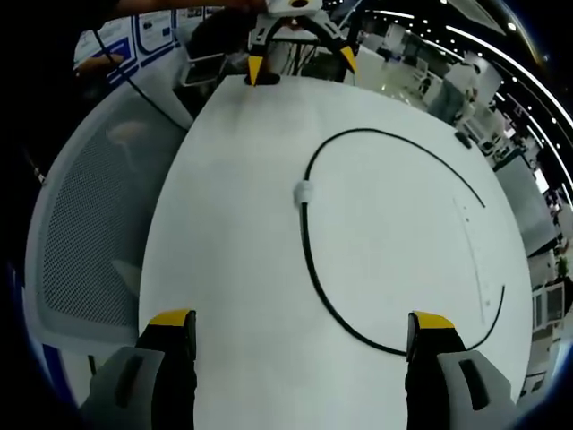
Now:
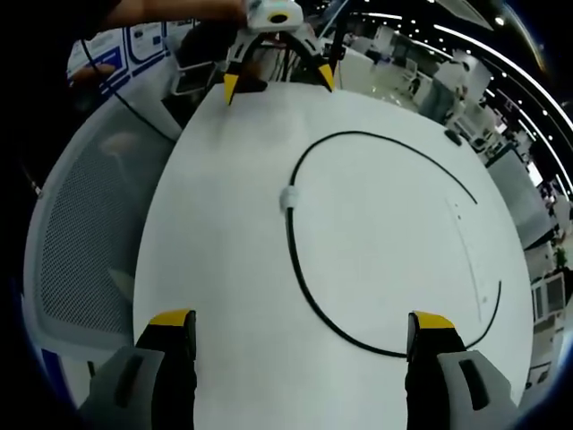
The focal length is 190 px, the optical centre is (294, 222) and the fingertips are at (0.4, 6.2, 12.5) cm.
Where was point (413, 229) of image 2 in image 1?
[423, 230]
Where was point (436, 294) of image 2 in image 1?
[442, 295]
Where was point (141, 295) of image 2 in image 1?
[148, 289]
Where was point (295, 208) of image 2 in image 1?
[309, 203]
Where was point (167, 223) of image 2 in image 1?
[177, 215]
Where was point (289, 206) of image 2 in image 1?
[303, 201]
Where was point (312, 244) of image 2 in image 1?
[325, 240]
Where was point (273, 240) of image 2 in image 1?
[285, 236]
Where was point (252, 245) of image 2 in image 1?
[265, 240]
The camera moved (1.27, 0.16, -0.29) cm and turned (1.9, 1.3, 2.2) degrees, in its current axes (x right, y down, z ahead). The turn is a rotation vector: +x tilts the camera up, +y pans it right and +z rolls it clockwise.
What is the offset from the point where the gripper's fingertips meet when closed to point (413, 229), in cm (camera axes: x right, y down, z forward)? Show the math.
In image 1: (423, 230)
Lens distortion: too large to triangulate
Depth by eye: about 27.2 cm
Right of the camera: about 19.8 cm
Down from the camera: about 1.2 cm
Offset = (right, down, depth) - fingertips = (19.8, 1.2, 27.2) - (0.4, 6.2, 12.5) = (19.4, -5.0, 14.7) cm
Between the fingers? no
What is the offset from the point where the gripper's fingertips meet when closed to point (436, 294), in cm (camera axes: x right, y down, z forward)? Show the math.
In image 1: (442, 295)
Lens distortion: too large to triangulate
Depth by eye: about 22.0 cm
Right of the camera: about 22.2 cm
Down from the camera: about 11.3 cm
Offset = (right, down, depth) - fingertips = (22.2, 11.3, 22.0) - (0.4, 6.2, 12.5) = (21.8, 5.1, 9.5) cm
Between the fingers? no
